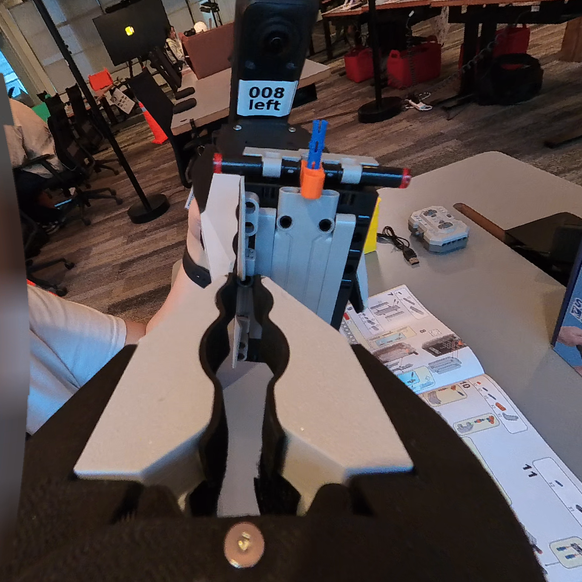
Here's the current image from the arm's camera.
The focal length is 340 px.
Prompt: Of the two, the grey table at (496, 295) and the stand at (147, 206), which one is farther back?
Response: Looks like the stand.

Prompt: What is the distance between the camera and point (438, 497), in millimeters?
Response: I'd estimate 62 mm.

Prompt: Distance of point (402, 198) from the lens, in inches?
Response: 30.1 in or so.

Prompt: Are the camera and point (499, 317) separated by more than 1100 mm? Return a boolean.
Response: false

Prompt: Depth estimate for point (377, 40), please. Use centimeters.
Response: Point (377, 40) sits about 295.9 cm away.

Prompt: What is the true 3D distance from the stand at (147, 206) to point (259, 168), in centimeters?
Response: About 306.6 cm.

